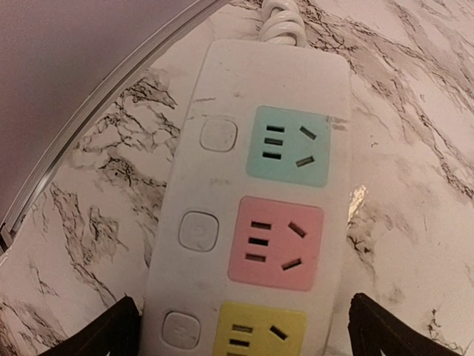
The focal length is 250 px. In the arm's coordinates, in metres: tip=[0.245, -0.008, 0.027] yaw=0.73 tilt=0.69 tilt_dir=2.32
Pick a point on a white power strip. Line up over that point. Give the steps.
White power strip: pixel (259, 185)
Spot straight below the gripper: (243, 313)
Offset right in the picture ≈ 0.006 m
Offset up in the picture ≈ 0.052 m
Picture right, in the arm's axes = (cos(yaw), sin(yaw)) = (cos(0.73), sin(0.73)) = (0.745, 0.667)
Picture up, in the arm's axes = (-sin(yaw), cos(yaw)) = (-0.667, 0.745)
Move = offset right × picture right + offset up × picture up = 0.006 × (0.745, 0.667) + 0.052 × (-0.667, 0.745) = (-0.030, 0.043) m
Target = tip + move = (0.245, -0.008) + (-0.030, 0.043) = (0.215, 0.035) m
Distance to move = √((-0.030)² + 0.043²) = 0.052 m
Lined up before the move (within 0.02 m)? 0.052 ≥ 0.02, so no
